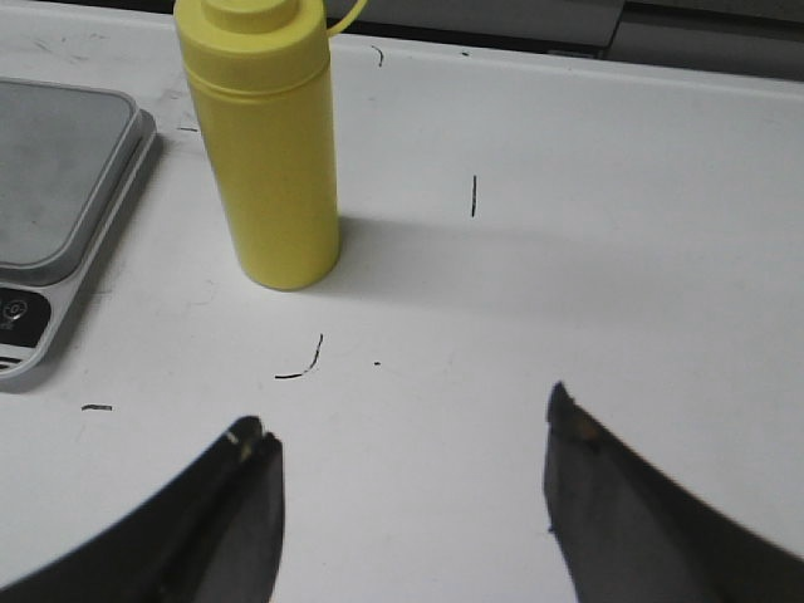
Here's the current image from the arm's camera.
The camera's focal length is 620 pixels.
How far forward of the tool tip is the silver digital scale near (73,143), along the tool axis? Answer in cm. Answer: 28.7
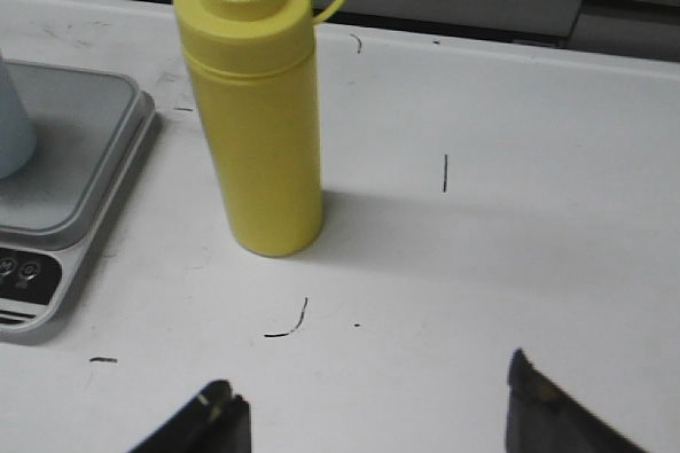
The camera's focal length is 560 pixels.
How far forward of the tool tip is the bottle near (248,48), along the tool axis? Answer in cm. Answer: 16.3
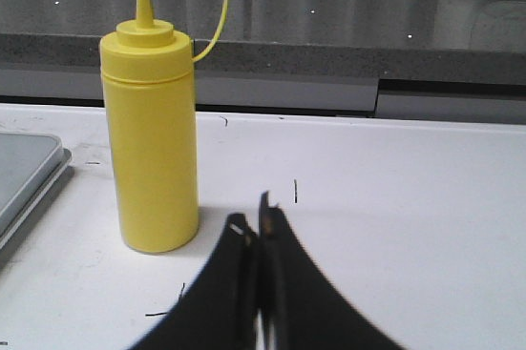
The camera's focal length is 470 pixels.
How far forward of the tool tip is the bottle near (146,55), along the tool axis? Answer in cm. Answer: 19.6
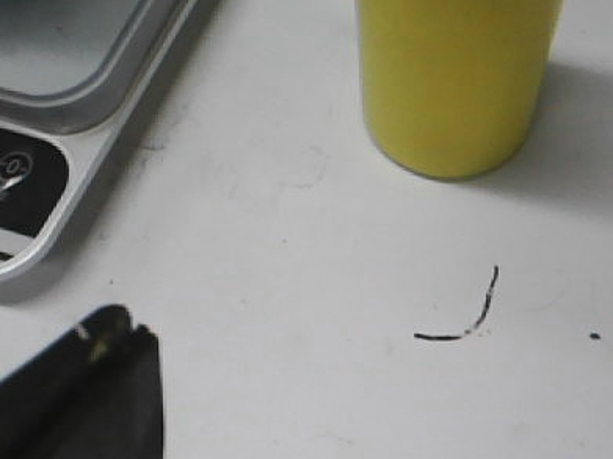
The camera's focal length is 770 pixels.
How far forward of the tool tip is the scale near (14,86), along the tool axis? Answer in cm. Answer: 14.9
